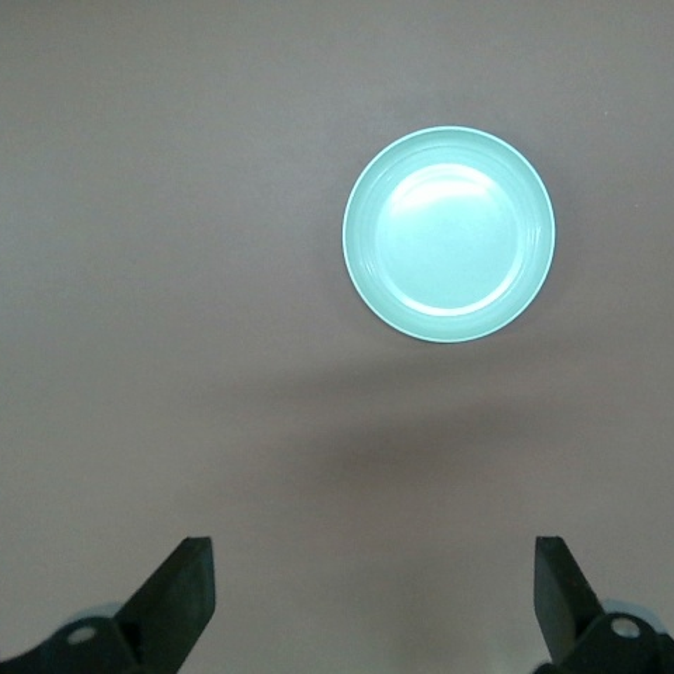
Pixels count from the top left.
- Ignoring left-right and up-down, how far ahead of the fingers along the gripper's pointing direction is the green plate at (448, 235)?
- Along where the gripper points, the separation between its tips and the green plate is 0.37m.
- to reach the green plate do the jaws go right? True or false?
- True
- Homework: given the wrist camera view, must the robot's hand move up or down to point directly at the green plate?
- In the gripper's camera frame, the direction toward the green plate is up.
